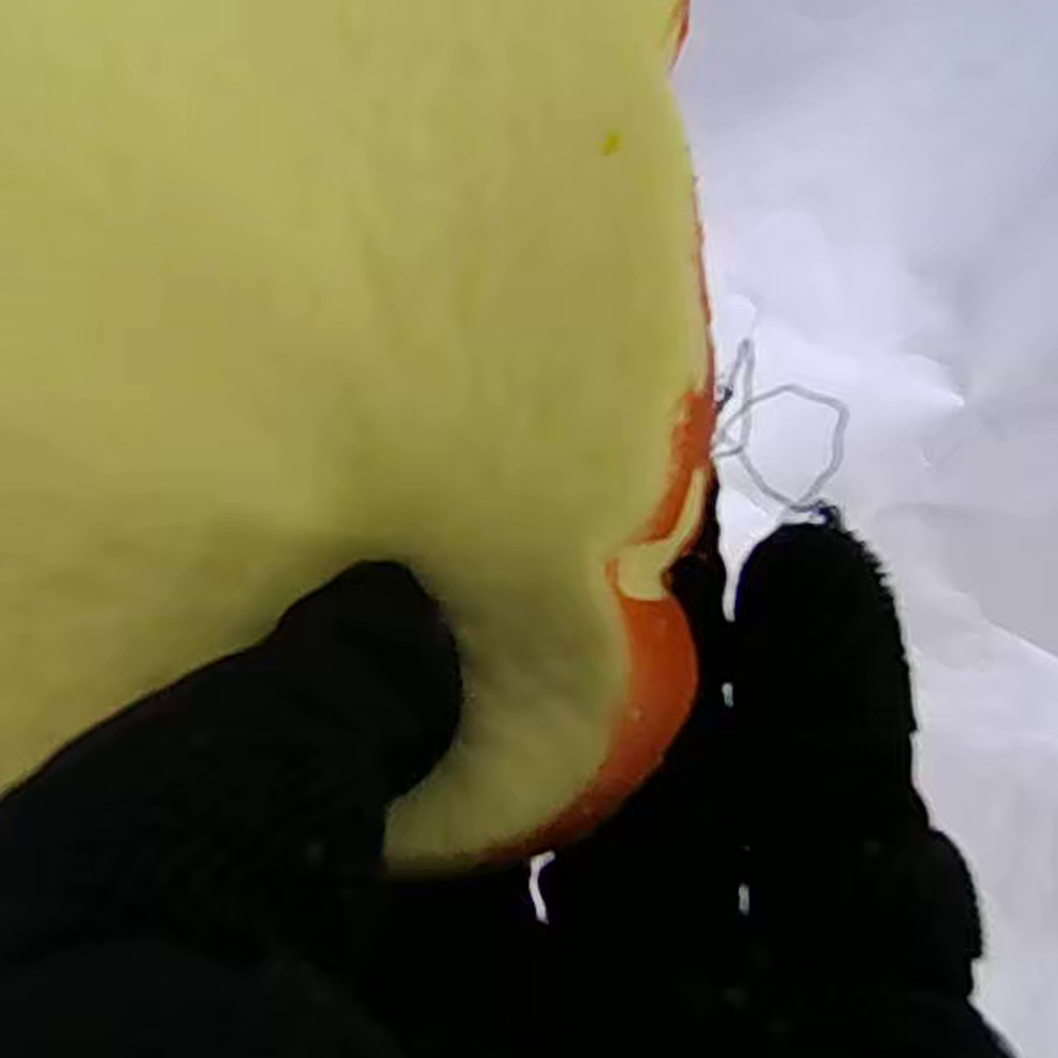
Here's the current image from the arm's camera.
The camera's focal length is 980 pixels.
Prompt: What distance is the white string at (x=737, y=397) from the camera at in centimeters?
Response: 75.4

